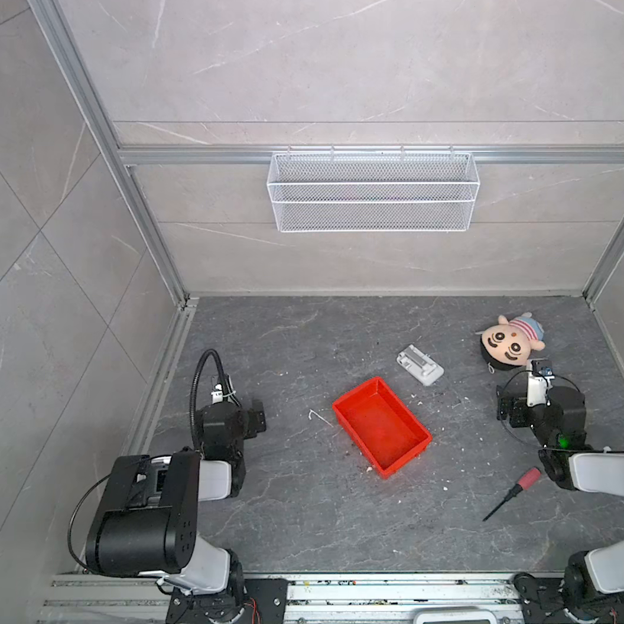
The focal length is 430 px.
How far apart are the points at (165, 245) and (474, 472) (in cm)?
95.3
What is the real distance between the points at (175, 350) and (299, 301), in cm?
35.3
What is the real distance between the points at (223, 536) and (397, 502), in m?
0.341
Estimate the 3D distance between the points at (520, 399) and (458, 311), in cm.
40.5
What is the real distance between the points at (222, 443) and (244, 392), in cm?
31.2
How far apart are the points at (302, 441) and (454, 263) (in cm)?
63.3
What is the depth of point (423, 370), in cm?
104.8
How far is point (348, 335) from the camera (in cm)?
114.2
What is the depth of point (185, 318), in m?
1.211
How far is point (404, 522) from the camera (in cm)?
84.1
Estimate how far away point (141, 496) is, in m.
0.512
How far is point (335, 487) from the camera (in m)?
0.884
